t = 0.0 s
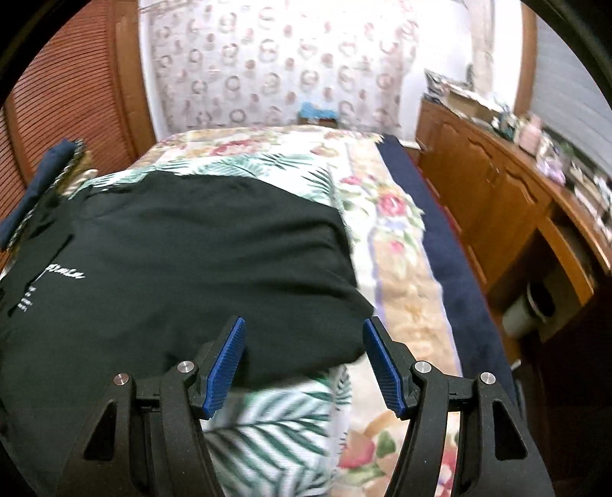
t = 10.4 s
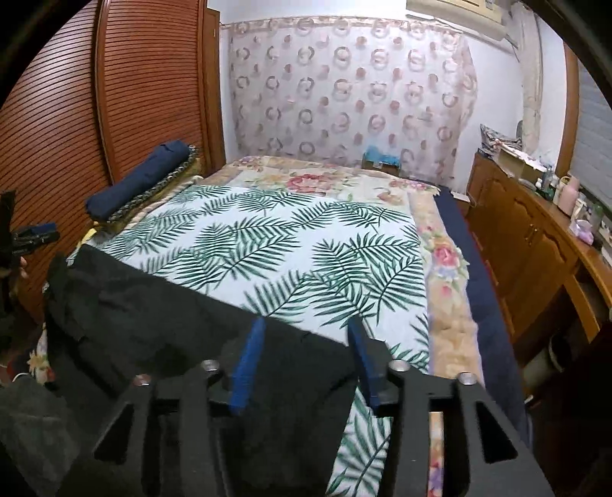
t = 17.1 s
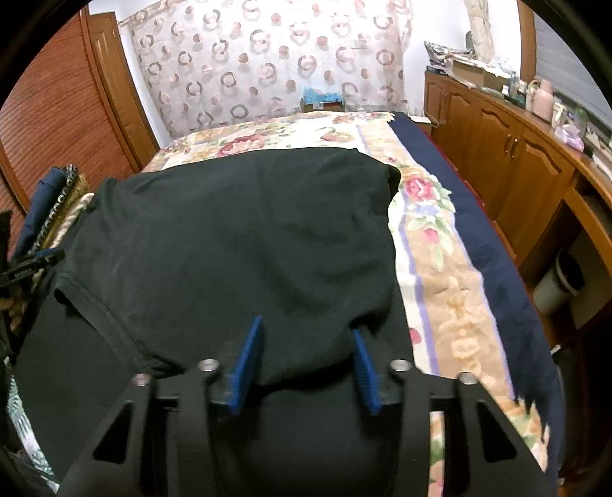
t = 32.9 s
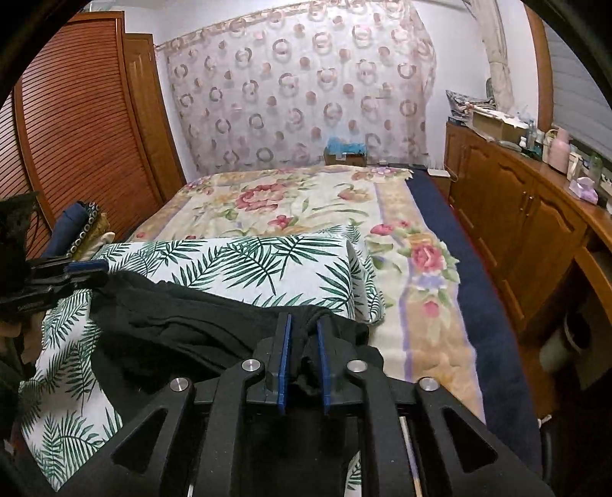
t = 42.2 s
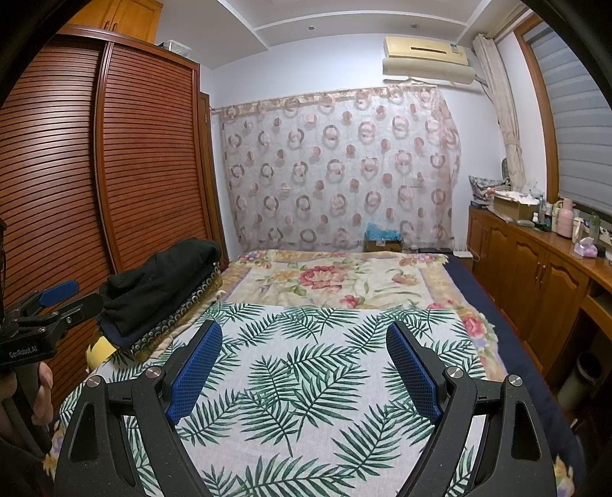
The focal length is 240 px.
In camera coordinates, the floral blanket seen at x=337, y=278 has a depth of 1272 mm.
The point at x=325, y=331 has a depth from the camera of 433 mm.
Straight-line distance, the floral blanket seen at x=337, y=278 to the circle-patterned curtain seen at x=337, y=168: 1212 mm.
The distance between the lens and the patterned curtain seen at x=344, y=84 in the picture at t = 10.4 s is 1645 mm.
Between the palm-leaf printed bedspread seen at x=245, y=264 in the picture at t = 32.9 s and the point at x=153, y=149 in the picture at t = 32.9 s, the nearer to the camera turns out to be the palm-leaf printed bedspread seen at x=245, y=264 in the picture at t = 32.9 s.
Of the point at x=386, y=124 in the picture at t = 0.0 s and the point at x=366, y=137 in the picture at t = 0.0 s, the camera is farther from the point at x=386, y=124 in the picture at t = 0.0 s.
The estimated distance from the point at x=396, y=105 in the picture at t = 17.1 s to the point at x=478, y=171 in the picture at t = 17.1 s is 986 mm.
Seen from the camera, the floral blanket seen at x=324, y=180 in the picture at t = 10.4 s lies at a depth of 1302 mm.
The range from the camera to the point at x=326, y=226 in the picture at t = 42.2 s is 2236 mm.
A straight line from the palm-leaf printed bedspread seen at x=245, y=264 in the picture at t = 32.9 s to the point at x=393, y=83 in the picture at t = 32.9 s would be 2046 mm long.
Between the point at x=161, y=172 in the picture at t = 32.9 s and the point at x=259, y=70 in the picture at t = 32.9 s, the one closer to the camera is the point at x=161, y=172 in the picture at t = 32.9 s.
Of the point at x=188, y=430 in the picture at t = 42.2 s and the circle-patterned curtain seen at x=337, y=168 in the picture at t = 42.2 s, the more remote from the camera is the circle-patterned curtain seen at x=337, y=168 in the picture at t = 42.2 s.
